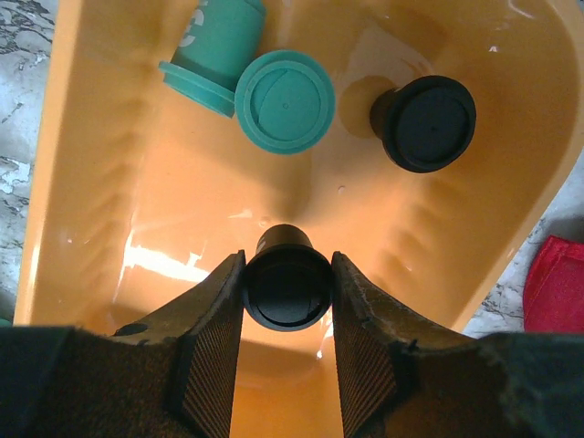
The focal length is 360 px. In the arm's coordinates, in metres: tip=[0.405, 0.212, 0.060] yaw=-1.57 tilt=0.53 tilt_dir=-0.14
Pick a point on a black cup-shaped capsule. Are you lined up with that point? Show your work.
Black cup-shaped capsule: pixel (422, 120)
Going straight down, the gripper lands at: (280, 264)
Error right in the picture ≈ 0.054 m
Error up in the picture ≈ 0.057 m
Picture right, in the arm's axes = (cos(yaw), sin(yaw)) = (cos(-1.57), sin(-1.57)) = (0.001, -1.000)
Picture up, in the arm's axes = (-sin(yaw), cos(yaw)) = (1.000, 0.001)
Move = error right * picture right + error up * picture up = 0.054 * (0.001, -1.000) + 0.057 * (1.000, 0.001) = (0.057, -0.054) m
Target = tip + move = (0.405, 0.212) + (0.057, -0.054) = (0.462, 0.158) m
Distance to move = sqrt(0.057^2 + (-0.054)^2) = 0.079 m
Lined up (within 0.02 m)? 0.079 >= 0.02, so no
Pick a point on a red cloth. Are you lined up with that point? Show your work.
Red cloth: pixel (554, 285)
Going straight down, the gripper lands at: (280, 264)
Error right in the picture ≈ 0.160 m
Error up in the picture ≈ -0.038 m
Picture right, in the arm's axes = (cos(yaw), sin(yaw)) = (cos(-1.57), sin(-1.57)) = (0.001, -1.000)
Picture up, in the arm's axes = (-sin(yaw), cos(yaw)) = (1.000, 0.001)
Move = error right * picture right + error up * picture up = 0.160 * (0.001, -1.000) + (-0.038) * (1.000, 0.001) = (-0.038, -0.160) m
Target = tip + move = (0.405, 0.212) + (-0.038, -0.160) = (0.367, 0.052) m
Distance to move = sqrt((-0.038)^2 + (-0.160)^2) = 0.164 m
Lined up (within 0.02 m)? 0.164 >= 0.02, so no
